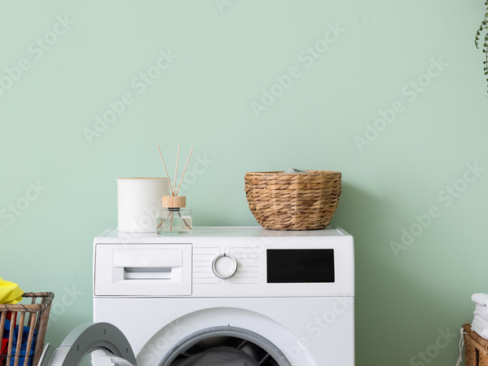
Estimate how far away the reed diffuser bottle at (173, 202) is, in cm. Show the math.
Endpoints: (178, 144), (177, 233)
Physical size ≈ 27.6 cm
Size in pixels = √((178 - 177)² + (233 - 144)²) = 89 px
Focal length ≈ 620 px
Depth = focal length × physical size / size in pixels = 620 × 27.6 / 89 = 192.3 cm
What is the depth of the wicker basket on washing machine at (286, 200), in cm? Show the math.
Endpoints: (245, 195), (340, 195)
Physical size ≈ 28.9 cm
Size in pixels = 340 - 245 = 95 px
Depth = focal length × physical size / size in pixels = 620 × 28.9 / 95 = 188.6 cm
